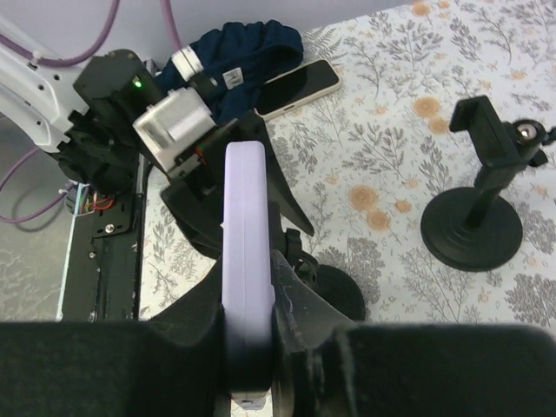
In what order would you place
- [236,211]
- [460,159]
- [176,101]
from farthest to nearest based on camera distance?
[460,159] → [176,101] → [236,211]

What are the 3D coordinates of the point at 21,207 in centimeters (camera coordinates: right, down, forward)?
(-47.1, -0.3, 65.7)

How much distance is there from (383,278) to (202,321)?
0.428 metres

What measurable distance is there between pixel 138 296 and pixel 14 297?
0.724 feet

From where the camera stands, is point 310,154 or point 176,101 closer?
point 176,101

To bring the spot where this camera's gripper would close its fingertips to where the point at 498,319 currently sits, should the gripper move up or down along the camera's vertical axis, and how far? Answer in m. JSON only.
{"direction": "down", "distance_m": 0.104}

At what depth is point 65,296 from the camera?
21.60 inches

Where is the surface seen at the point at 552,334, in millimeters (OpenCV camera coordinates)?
(293, 134, 414)

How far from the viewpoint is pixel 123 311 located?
1.712ft

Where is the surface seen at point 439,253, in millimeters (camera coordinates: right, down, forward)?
(195, 55, 468)

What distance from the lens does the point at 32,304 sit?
0.554 meters

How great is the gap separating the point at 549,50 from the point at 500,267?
1.194ft

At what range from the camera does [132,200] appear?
60.0 cm

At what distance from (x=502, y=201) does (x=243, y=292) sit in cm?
47.8

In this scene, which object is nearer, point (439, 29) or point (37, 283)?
point (37, 283)

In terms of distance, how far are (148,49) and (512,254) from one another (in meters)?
0.727

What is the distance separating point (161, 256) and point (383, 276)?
1.037ft

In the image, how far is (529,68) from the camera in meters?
0.579

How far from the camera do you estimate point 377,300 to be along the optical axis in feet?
1.524

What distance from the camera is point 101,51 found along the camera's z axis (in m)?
0.744

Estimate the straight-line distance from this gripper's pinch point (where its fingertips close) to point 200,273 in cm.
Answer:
39.8

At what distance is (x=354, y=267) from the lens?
0.489 meters

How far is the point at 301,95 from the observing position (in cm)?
63.1

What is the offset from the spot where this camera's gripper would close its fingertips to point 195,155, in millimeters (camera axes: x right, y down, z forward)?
(-59, -64, 161)

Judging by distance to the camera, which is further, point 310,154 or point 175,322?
point 310,154

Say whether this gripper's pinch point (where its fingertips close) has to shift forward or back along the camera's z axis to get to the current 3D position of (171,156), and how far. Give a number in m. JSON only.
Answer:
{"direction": "forward", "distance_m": 0.142}

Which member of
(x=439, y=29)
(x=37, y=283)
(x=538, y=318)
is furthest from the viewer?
(x=439, y=29)
